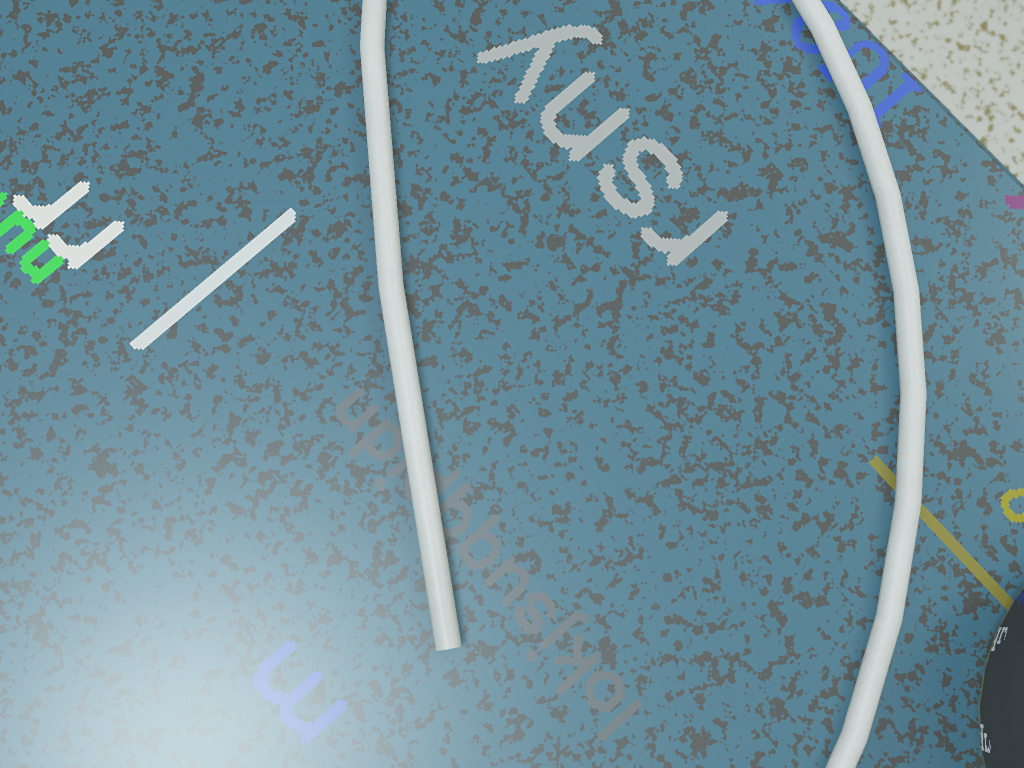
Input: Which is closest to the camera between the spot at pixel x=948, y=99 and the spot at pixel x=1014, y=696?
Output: Going with the spot at pixel x=1014, y=696.
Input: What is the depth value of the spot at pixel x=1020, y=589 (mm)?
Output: 267 millimeters.
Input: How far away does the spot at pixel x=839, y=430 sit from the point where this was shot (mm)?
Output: Depth: 273 millimeters.
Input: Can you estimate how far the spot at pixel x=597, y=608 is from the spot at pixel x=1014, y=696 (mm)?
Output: That's roughly 79 millimeters.
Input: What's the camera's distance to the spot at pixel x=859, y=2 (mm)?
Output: The camera is 1256 millimeters from the spot at pixel x=859, y=2.
